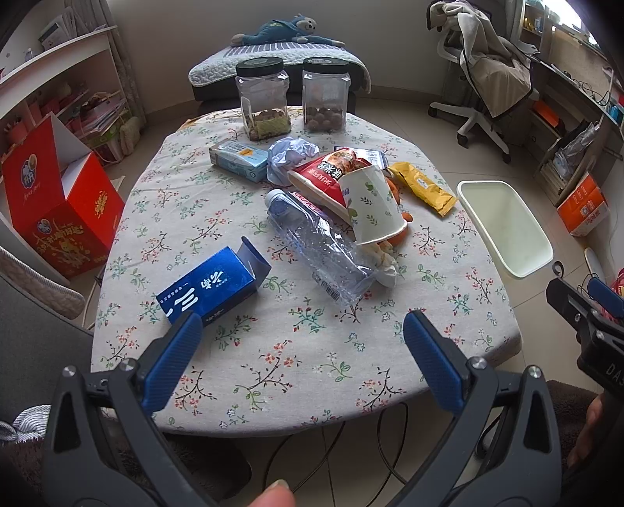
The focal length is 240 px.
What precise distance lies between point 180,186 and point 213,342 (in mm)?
291

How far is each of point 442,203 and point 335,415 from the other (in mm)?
345

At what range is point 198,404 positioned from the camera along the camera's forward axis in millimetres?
198

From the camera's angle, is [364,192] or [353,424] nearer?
[364,192]

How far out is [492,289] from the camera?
26.2 cm

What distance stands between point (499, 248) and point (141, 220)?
79.7 centimetres

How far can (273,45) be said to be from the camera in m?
0.668

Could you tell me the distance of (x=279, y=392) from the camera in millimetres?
211

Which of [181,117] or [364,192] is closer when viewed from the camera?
[364,192]

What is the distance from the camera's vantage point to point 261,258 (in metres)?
0.266

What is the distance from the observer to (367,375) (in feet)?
0.718

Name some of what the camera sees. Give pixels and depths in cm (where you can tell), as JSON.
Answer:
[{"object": "blue carton", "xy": [213, 283], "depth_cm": 23.9}, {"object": "pale blue box", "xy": [238, 158], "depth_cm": 37.0}, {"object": "floral-cloth table", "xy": [296, 363], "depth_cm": 22.9}, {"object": "cream bin", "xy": [505, 226], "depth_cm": 43.5}, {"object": "yellow packet", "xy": [423, 187], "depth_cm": 36.9}, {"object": "crushed clear bottle", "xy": [316, 246]}]

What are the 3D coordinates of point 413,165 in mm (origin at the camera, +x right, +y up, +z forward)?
(210, 149, 398)

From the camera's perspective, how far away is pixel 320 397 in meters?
0.208

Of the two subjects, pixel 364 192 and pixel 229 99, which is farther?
pixel 229 99

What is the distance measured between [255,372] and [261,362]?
1.3 cm

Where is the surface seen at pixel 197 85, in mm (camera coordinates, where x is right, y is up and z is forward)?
(-333, 515, 593)

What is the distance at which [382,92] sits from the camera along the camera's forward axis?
1.216 m
